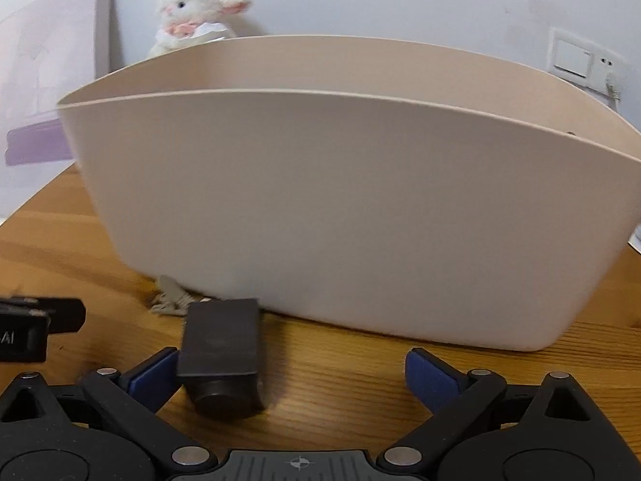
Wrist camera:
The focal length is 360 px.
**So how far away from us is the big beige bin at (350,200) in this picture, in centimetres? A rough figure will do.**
It's 11 cm away.

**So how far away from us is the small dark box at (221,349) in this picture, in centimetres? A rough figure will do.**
It's 13 cm away.

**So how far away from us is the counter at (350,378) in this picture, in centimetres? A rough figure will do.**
It's 16 cm away.

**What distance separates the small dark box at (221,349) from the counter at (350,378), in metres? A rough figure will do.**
Around 0.06 m, point to point.

